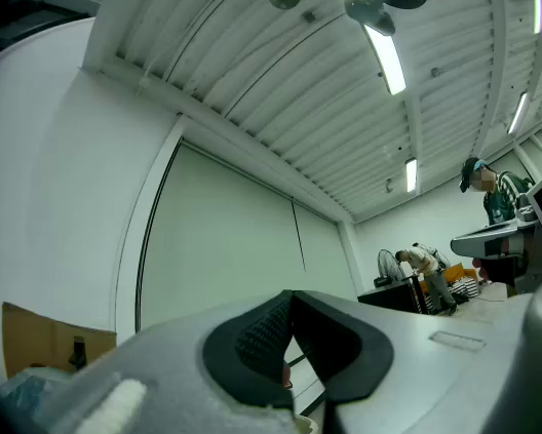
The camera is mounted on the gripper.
farther one between the spot at column 338, row 94 and the spot at column 376, row 272:
the spot at column 376, row 272
depth difference (the spot at column 412, row 208 farther than the spot at column 191, row 271):
2.0 m
the spot at column 371, row 84 camera range:
1.2 m
nearer of the spot at column 341, row 148 and the spot at column 377, row 273:
the spot at column 341, row 148
